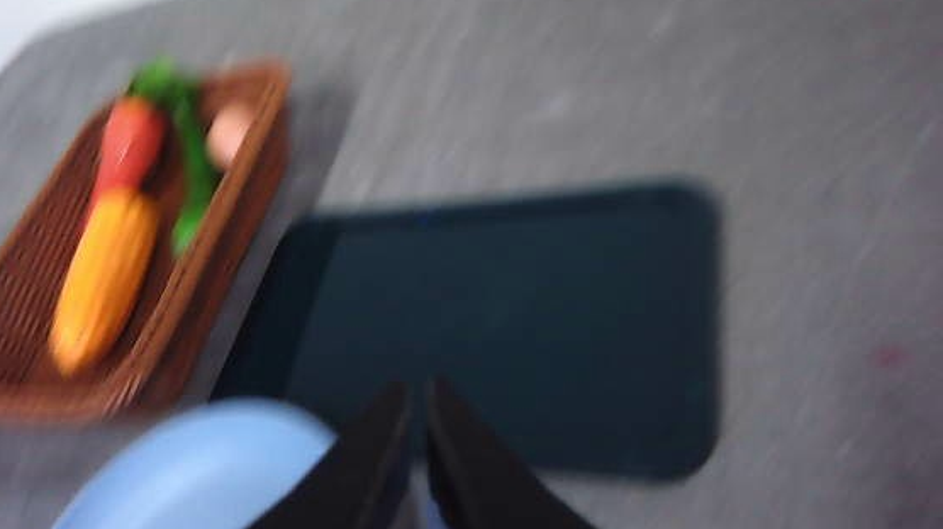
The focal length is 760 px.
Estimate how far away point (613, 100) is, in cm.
46.6
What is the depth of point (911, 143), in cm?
36.3
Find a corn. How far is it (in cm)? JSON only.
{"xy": [107, 268], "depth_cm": 49.4}
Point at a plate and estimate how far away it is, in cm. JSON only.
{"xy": [199, 477], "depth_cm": 39.9}
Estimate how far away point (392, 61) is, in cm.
60.3
